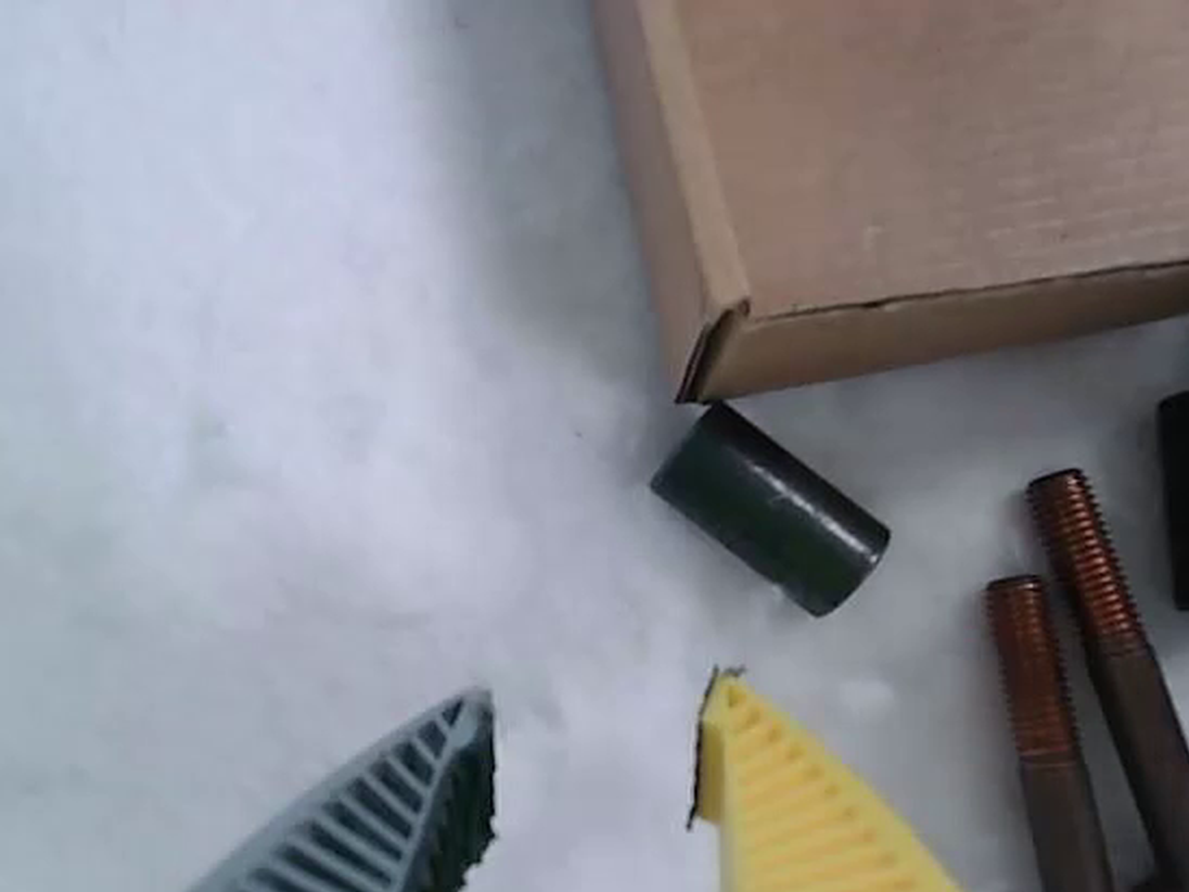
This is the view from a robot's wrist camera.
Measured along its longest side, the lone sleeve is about 36mm.
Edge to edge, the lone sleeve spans 18mm.
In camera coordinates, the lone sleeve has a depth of 156mm.
